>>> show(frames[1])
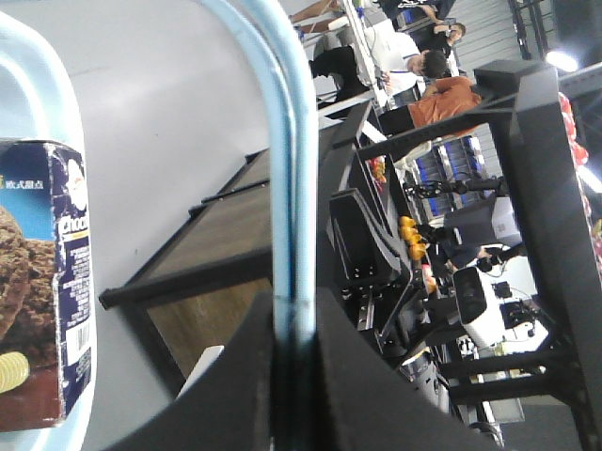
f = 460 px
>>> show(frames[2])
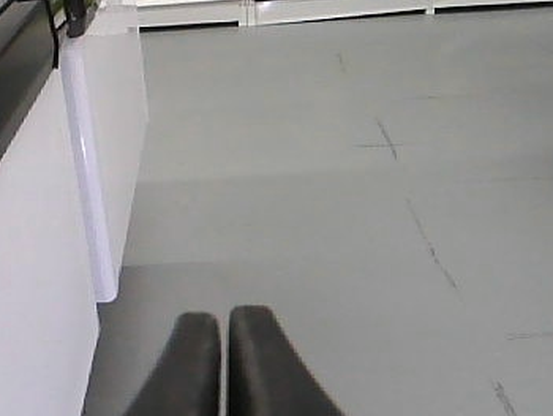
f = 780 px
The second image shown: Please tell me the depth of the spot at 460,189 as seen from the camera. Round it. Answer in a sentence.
The distance from the camera to the spot at 460,189 is 2.2 meters.
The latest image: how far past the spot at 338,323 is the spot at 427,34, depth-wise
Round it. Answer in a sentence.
The distance from the camera to the spot at 427,34 exceeds that to the spot at 338,323 by 1.9 meters.
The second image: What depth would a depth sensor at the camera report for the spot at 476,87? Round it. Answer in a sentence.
The depth at the spot at 476,87 is 2.9 meters.
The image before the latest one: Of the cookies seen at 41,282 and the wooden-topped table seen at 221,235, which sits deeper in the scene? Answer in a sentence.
Between the cookies seen at 41,282 and the wooden-topped table seen at 221,235, the more distant from the lens is the wooden-topped table.
